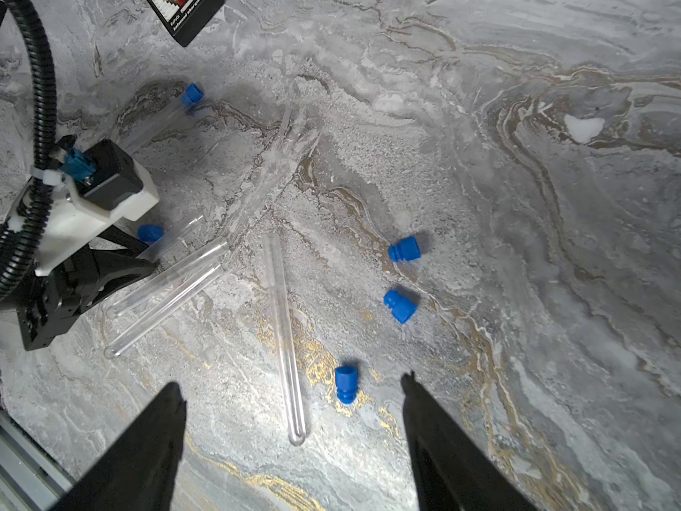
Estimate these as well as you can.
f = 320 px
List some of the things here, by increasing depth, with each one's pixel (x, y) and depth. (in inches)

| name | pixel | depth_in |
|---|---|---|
| blue plastic cap | [402, 308] | 8.5 |
| blue plastic cap | [346, 377] | 8.8 |
| blue plastic cap | [407, 249] | 8.9 |
| clear glass test tube | [281, 321] | 10.3 |
| clear glass test tube | [210, 253] | 11.4 |
| clear glass test tube | [197, 281] | 11.4 |
| clear glass test tube | [177, 233] | 12.5 |
| blue plastic cap | [192, 95] | 13.0 |

